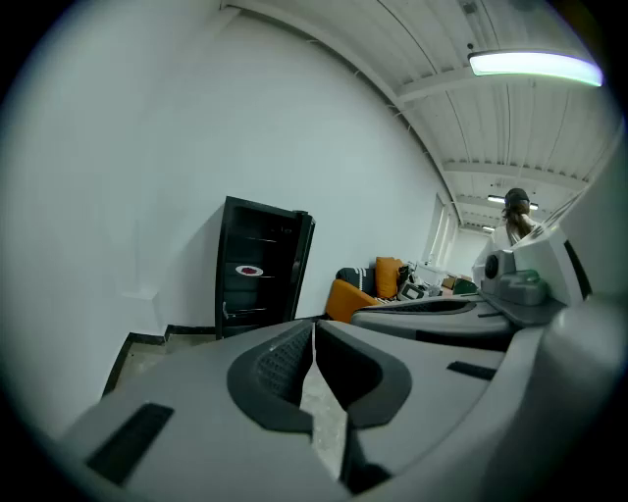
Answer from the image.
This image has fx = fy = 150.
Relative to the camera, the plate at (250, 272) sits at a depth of 0.8 m.
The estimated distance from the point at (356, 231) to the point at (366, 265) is 0.5 m.
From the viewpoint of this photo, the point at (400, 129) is 1.6 m away.
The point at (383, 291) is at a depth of 1.7 m.
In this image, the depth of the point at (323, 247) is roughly 1.4 m.
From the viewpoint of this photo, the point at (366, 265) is 1.8 m away.
